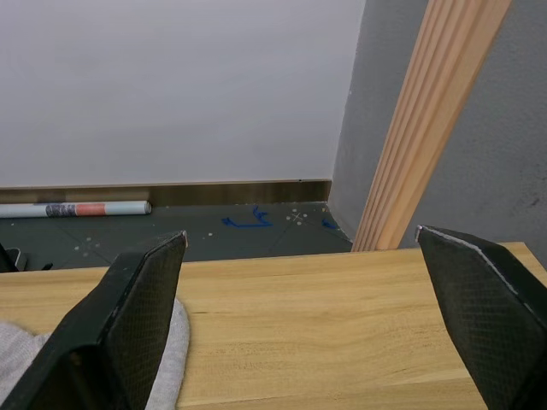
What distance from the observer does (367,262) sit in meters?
0.244

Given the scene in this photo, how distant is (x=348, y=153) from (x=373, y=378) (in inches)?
33.88

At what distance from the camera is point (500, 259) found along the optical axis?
7.4cm

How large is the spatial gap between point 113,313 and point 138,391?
21 millimetres

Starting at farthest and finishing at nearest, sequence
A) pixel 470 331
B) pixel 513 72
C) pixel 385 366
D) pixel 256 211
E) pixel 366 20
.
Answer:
pixel 256 211 > pixel 366 20 > pixel 513 72 > pixel 385 366 > pixel 470 331

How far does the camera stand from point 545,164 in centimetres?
53.6

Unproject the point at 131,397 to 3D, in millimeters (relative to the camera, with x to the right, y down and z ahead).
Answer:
(-29, 40, 67)

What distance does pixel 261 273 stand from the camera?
0.774 feet

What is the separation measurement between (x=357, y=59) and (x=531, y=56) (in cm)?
45.2

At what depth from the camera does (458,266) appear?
8.3 cm

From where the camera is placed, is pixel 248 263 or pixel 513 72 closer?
pixel 248 263

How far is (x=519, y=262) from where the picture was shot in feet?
0.241

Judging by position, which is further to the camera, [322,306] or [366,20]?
[366,20]

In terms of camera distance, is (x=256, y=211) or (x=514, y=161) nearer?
(x=514, y=161)

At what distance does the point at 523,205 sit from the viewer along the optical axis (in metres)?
0.594

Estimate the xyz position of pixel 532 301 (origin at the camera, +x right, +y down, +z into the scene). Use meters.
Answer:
(0.050, 0.019, 0.063)

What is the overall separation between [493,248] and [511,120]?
1.780 ft

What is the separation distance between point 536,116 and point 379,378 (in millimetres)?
503

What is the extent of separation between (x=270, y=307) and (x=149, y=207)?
102.6cm

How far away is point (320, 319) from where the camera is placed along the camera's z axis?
0.212 m

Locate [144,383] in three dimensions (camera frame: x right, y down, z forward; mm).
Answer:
(-28, 40, 73)

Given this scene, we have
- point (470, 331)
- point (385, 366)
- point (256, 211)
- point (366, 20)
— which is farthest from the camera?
point (256, 211)

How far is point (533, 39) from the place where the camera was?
1.379ft
